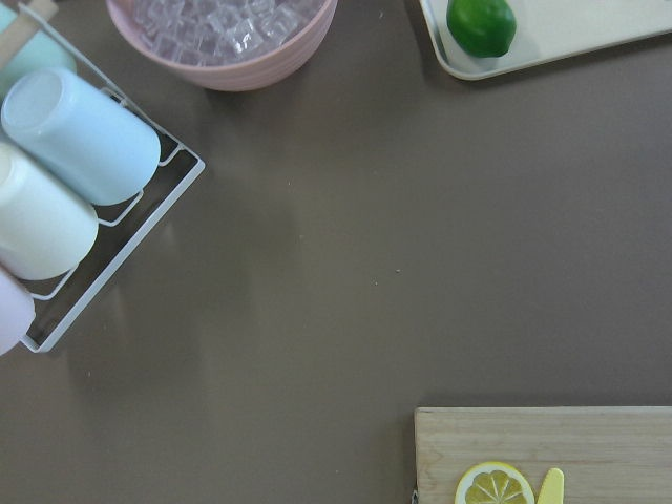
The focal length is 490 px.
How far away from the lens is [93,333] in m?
0.414

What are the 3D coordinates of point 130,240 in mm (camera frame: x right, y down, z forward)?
(-178, -12, 423)

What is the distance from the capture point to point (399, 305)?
1.319ft

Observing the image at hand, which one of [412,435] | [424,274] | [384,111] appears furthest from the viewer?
[384,111]

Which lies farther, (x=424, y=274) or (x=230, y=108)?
(x=230, y=108)

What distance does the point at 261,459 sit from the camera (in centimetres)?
38.7

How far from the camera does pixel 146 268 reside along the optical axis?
422mm

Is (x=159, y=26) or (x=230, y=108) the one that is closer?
(x=159, y=26)

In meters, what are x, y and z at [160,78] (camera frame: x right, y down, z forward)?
(-0.164, -0.164, 0.453)

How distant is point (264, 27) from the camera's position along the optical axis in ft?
1.313

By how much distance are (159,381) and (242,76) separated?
25.5cm

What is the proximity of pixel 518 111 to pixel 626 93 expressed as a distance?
0.095 m

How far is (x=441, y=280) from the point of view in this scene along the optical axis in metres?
0.403

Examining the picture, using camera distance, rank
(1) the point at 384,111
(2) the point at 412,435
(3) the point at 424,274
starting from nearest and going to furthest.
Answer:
1. (2) the point at 412,435
2. (3) the point at 424,274
3. (1) the point at 384,111

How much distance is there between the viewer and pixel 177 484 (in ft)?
1.269

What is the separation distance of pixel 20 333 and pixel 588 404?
1.318 ft

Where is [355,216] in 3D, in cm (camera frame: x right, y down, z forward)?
(1.6, -3.3, 41.8)

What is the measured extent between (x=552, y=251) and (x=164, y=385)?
33.8 cm

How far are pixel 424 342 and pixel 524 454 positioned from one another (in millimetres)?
106

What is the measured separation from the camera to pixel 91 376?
40.7 centimetres

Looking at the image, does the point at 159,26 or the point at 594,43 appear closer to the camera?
the point at 159,26

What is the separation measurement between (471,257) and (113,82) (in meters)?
0.362

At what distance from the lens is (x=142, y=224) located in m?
0.427
